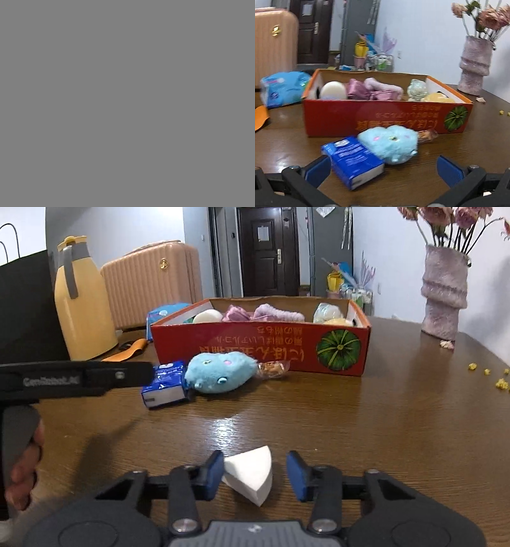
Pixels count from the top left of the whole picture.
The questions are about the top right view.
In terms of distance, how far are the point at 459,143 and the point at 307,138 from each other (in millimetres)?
288

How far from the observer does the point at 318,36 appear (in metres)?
4.287

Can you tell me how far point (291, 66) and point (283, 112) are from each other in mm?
191

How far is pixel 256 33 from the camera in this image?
387 millimetres

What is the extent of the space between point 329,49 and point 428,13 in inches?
143.96

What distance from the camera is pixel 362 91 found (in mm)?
402

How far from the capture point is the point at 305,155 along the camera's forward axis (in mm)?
246

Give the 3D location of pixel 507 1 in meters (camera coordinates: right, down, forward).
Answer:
(0.616, -0.523, 0.624)

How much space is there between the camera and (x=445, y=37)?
3.953 feet

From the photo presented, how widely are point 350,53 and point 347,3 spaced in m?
0.904

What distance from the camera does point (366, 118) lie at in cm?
29.8

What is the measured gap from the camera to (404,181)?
0.223 metres

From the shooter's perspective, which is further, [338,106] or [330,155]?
[338,106]

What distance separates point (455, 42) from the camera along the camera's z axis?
110.6 centimetres

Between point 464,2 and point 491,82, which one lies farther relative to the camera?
point 464,2

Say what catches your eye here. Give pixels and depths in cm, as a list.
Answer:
- shiny blue plastic-wrapped tissue pack (353,161): 21.2 cm
- red box (385,119): 30.7 cm

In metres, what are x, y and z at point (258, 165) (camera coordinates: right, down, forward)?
(-0.180, 0.086, 0.203)

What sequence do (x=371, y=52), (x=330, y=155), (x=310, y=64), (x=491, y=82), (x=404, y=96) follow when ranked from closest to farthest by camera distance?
(x=330, y=155) → (x=404, y=96) → (x=491, y=82) → (x=371, y=52) → (x=310, y=64)
